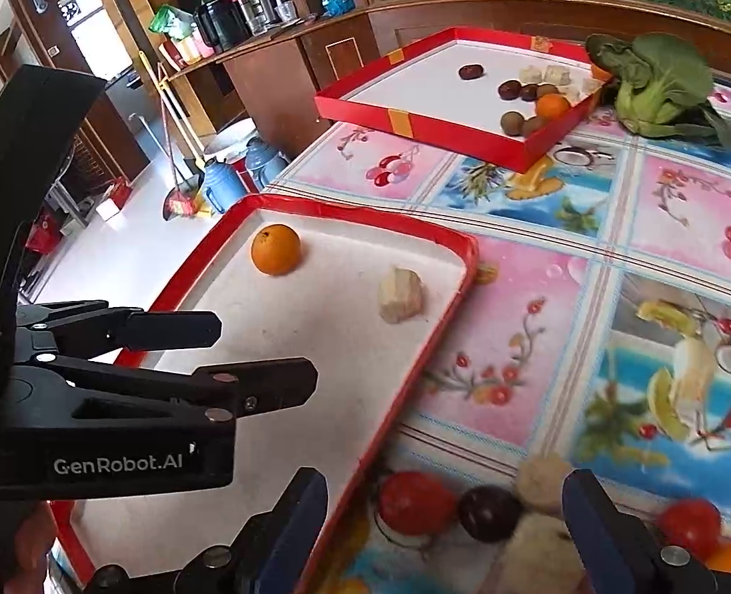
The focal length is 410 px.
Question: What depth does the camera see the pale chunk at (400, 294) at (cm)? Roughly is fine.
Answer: Approx. 22 cm

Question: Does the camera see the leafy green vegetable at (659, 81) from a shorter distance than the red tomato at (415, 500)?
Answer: No

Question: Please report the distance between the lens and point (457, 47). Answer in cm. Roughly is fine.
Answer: Approx. 50 cm

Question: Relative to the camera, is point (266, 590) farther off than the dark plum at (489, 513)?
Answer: No

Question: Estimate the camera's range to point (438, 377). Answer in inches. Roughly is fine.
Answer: Approx. 8 in

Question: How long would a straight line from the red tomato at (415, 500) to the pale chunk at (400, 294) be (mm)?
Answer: Approx. 108 mm

